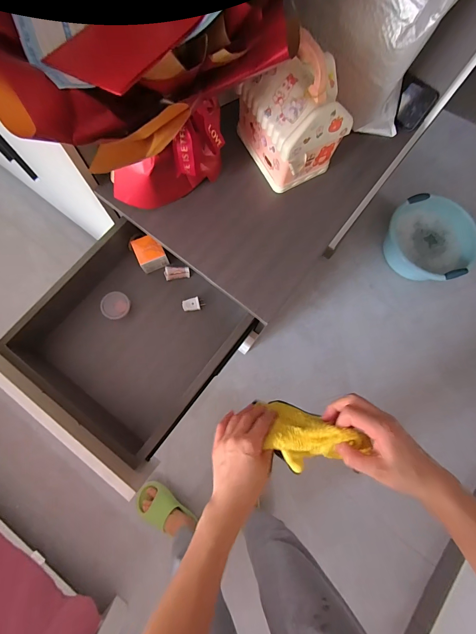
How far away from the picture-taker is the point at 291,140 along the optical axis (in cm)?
49.2

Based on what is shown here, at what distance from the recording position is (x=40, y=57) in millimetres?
285

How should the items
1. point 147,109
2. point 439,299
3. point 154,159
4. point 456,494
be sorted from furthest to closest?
point 439,299, point 154,159, point 147,109, point 456,494

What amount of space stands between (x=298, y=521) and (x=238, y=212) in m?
1.150

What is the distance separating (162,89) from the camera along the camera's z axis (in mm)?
334

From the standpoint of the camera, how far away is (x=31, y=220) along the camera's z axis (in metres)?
1.349

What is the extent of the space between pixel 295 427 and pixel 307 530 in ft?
3.249

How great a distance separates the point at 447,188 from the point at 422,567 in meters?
1.549

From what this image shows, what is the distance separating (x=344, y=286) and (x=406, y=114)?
2.289 feet

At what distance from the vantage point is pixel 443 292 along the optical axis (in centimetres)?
133.7

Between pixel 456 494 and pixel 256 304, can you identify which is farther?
pixel 256 304

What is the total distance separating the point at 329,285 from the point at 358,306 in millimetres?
157

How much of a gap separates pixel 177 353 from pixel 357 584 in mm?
1086

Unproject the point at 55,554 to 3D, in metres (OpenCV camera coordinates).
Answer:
(-0.625, 0.813, 1.005)

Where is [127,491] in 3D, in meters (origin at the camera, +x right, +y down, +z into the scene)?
(-0.184, 0.291, 0.488)

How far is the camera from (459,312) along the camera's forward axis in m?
1.290

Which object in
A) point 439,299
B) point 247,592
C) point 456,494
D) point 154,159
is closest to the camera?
point 456,494

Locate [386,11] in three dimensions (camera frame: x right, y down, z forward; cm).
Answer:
(23.6, -48.7, 46.8)

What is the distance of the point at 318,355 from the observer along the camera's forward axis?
1234mm

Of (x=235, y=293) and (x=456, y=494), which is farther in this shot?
(x=235, y=293)

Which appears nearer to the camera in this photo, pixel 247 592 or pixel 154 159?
pixel 154 159

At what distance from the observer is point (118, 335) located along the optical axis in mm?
706

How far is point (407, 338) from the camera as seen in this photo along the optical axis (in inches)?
48.83
